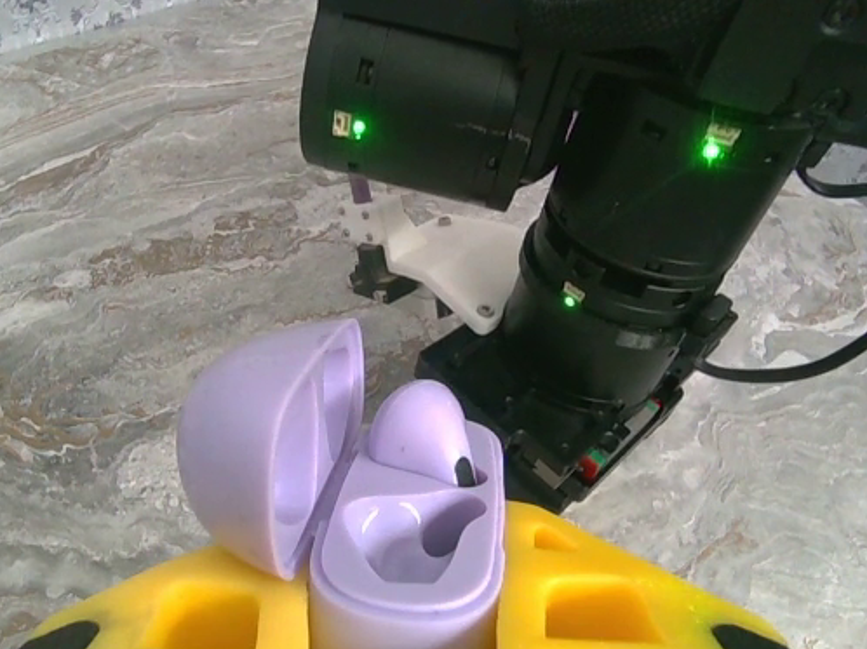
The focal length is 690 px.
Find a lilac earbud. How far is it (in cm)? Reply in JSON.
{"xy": [420, 434], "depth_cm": 8.6}
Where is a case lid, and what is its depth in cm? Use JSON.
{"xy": [272, 416], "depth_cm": 6.7}
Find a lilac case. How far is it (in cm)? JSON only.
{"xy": [275, 453], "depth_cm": 6.5}
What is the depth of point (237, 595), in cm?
6.9
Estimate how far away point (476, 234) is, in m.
0.243
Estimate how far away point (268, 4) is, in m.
0.580
